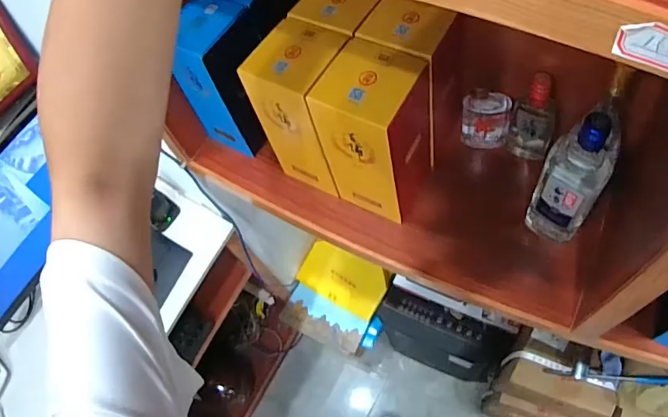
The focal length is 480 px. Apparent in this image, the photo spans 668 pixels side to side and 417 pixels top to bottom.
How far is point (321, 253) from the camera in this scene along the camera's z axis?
1.41 meters

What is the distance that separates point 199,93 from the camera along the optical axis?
2.108ft

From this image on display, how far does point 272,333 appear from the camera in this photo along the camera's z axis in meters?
1.61

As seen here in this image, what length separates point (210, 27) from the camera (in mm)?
566

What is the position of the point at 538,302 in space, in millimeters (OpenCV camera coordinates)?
(254, 129, 569)

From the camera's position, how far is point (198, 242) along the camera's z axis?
3.139ft

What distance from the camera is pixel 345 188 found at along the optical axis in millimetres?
641

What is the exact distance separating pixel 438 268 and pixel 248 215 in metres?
0.56

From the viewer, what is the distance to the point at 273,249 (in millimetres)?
1256

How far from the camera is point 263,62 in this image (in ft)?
1.71

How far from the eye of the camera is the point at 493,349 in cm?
105.8

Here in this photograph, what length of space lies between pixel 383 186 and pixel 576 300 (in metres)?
0.29

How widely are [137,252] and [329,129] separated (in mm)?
314

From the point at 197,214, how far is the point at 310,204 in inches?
14.15

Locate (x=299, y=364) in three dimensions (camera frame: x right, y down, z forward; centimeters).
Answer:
(-14.4, 58.2, 172.2)

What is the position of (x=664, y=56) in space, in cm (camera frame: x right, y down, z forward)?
(13.9, -6.0, 16.0)
